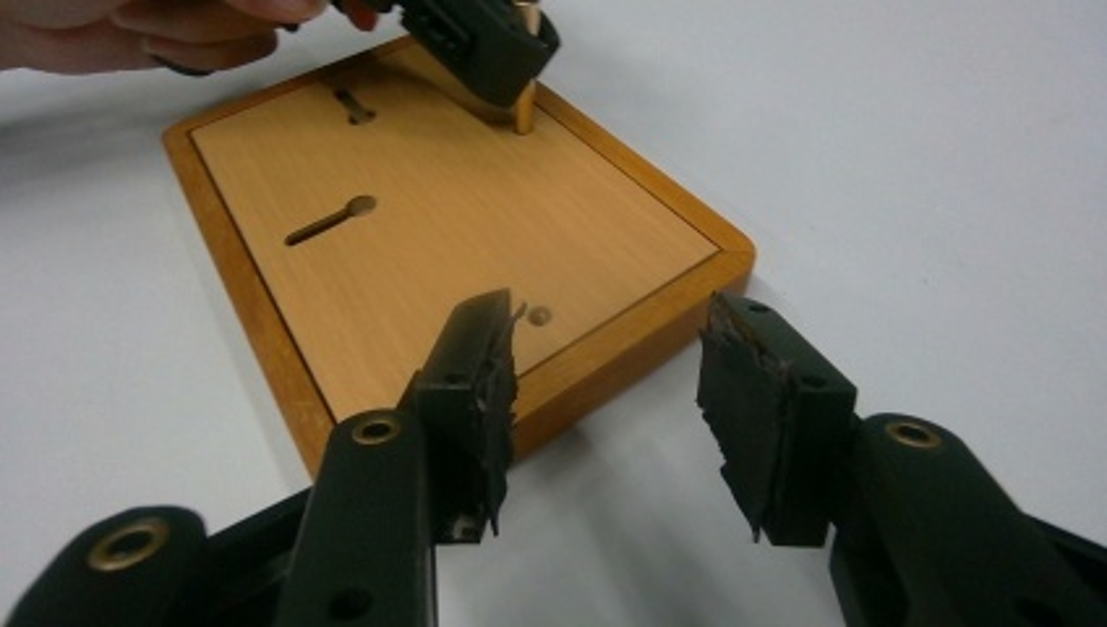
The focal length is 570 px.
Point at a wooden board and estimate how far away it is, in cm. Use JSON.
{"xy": [539, 215], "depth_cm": 16.3}
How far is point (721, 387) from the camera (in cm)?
8.9
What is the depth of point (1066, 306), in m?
0.156
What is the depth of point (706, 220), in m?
0.158
